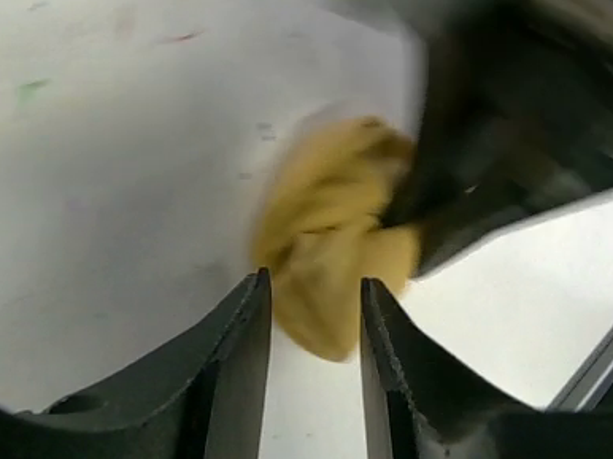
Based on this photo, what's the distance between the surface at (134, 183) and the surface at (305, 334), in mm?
approximately 66 mm
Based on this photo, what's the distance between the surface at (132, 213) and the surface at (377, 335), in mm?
approximately 91 mm
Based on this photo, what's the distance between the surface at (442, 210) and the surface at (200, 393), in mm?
approximately 111 mm
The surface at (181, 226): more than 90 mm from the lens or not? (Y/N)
Y
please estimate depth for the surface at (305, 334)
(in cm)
approximately 18.8 cm
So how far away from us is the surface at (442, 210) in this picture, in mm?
approximately 176 mm
